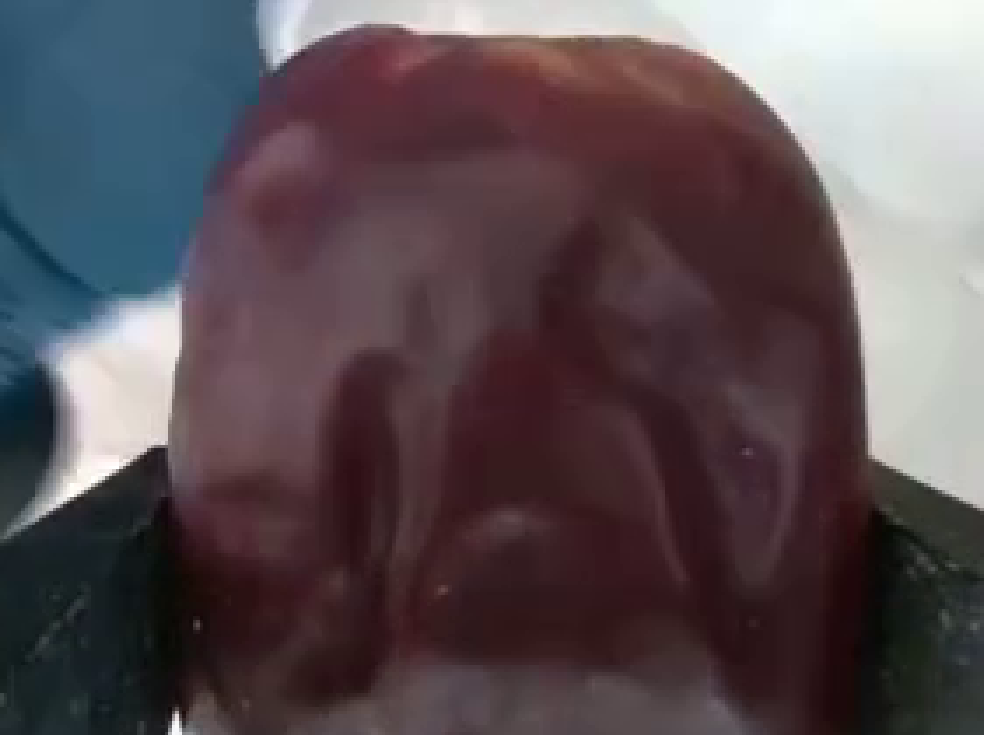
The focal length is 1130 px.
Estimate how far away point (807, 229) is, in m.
0.09
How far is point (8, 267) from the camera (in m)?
0.51
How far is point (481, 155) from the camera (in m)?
0.08
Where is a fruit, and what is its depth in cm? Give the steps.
Pixel: (523, 463)
Opposite edges: (173, 472), (866, 472)
Size in pixels = 866 − 173 = 693 px
Actual size ≈ 5.4 cm
Depth = focal length × actual size / size in pixels = 1130 × 5.4 / 693 = 8.8 cm
